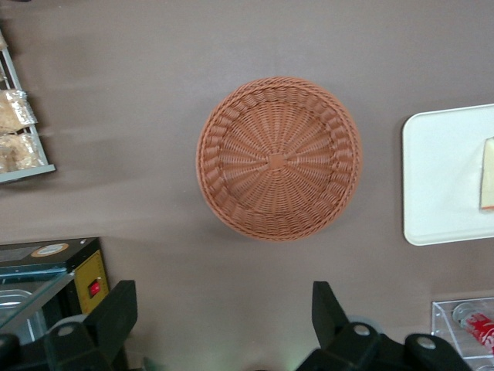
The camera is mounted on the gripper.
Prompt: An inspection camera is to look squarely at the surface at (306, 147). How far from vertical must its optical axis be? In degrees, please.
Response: 1 deg

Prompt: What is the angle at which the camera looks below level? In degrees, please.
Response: 78 deg

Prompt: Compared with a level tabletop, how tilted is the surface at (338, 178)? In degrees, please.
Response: 54 deg

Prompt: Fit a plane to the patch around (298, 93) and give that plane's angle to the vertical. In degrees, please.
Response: 27 deg

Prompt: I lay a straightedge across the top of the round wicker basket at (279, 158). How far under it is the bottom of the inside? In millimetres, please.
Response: 47 mm

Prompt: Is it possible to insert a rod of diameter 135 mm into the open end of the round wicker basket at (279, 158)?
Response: yes

